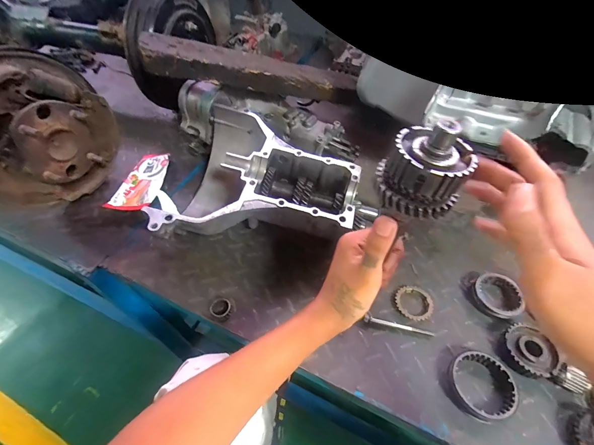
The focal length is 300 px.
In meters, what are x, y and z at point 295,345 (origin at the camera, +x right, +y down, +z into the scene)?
(-0.001, 0.128, 0.314)

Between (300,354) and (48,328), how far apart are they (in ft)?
4.29

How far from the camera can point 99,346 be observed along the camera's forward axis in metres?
1.09

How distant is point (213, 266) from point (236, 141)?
0.831ft

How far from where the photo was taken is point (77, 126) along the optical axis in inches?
21.27

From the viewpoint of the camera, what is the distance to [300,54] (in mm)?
1001

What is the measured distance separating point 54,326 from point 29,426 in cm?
32.6

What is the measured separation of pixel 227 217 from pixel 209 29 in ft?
1.95

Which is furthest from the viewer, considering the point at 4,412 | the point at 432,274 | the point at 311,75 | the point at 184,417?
the point at 4,412

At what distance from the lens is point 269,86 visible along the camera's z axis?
23.92 inches

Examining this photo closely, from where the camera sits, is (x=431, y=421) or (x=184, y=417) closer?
(x=184, y=417)

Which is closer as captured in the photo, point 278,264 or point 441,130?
point 441,130

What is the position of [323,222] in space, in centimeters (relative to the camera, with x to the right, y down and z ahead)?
(4.3, 0.0, 49.0)

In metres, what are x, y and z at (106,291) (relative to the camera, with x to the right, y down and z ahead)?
(-0.524, 0.190, 0.825)

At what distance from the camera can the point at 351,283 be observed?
298mm

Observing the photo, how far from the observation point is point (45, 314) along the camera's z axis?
3.981 ft

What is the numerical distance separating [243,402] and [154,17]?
73.7cm

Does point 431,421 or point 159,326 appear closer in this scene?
point 431,421

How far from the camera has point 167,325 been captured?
3.025 feet

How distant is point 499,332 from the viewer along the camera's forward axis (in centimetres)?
44.8

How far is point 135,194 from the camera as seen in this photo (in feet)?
2.01

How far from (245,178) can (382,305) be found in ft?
0.96

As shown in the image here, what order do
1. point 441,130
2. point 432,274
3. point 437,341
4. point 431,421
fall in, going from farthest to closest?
1. point 432,274
2. point 437,341
3. point 431,421
4. point 441,130
